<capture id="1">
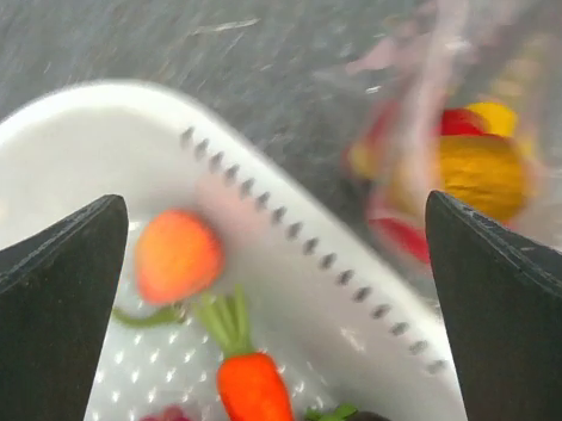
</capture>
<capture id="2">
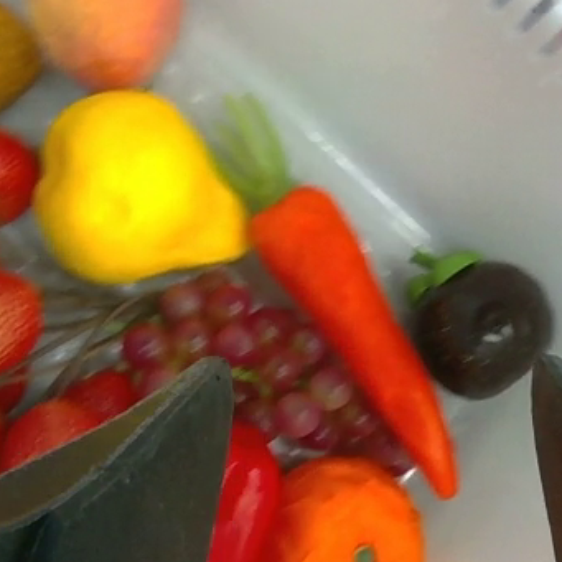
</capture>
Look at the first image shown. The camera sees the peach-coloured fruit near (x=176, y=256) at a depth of 0.351 metres.
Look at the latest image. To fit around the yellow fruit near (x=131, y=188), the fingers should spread 0.069 metres.
